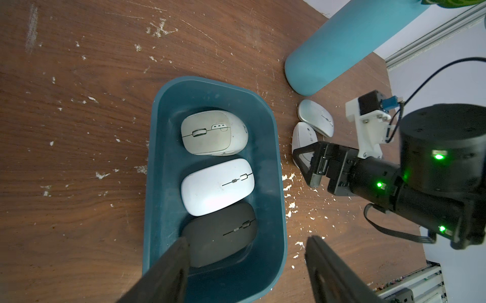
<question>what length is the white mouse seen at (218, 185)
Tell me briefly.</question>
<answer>Estimated 10.7 cm.</answer>
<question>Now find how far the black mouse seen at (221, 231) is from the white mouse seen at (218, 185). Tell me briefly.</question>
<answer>Approximately 5.6 cm.</answer>
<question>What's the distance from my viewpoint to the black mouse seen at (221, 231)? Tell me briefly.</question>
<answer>Around 22.1 cm.</answer>
